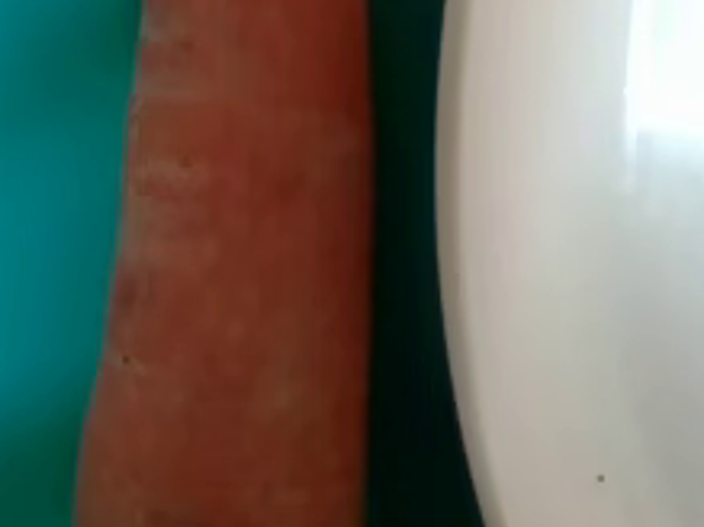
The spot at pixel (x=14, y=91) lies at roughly 9.7 cm from the camera.
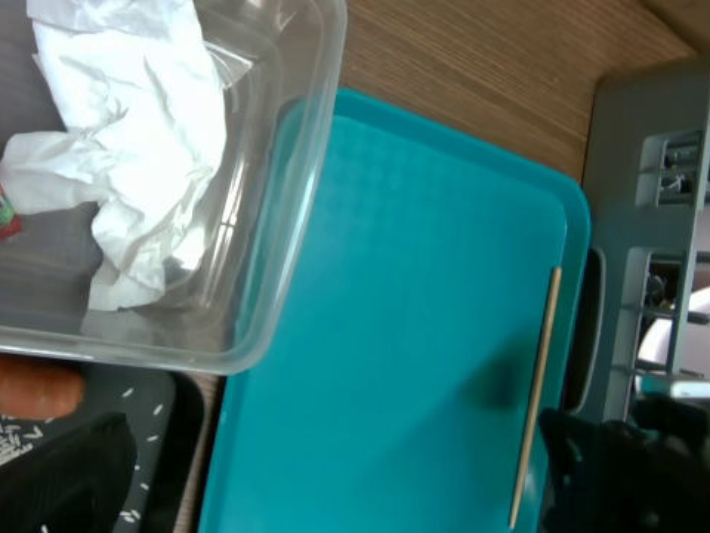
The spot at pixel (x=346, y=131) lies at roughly 33.5 cm from the camera.
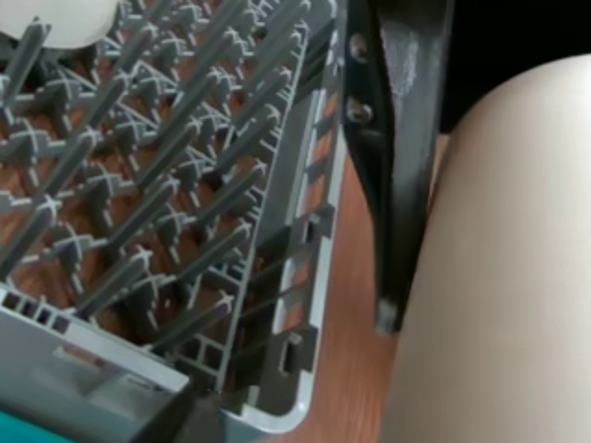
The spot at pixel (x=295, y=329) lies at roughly 37.0 cm from the camera.
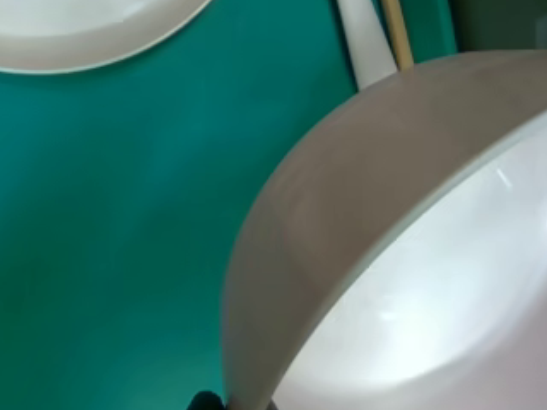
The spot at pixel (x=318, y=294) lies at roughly 7.1 cm from the camera.
